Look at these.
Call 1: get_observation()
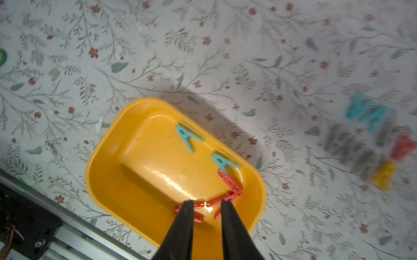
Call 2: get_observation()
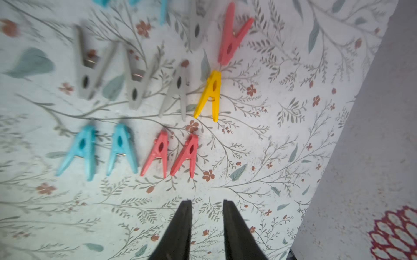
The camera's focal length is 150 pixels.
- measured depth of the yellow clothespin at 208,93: 16.5 cm
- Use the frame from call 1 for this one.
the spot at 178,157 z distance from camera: 27.2 cm
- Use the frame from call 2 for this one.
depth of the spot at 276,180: 26.5 cm
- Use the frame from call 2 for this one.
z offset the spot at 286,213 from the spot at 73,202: 14.2 cm
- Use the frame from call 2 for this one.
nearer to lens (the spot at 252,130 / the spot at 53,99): the spot at 53,99
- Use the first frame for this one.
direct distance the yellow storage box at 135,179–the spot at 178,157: 8.6 cm
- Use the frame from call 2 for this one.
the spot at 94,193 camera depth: 16.9 cm
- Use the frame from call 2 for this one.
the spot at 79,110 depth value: 14.2 cm
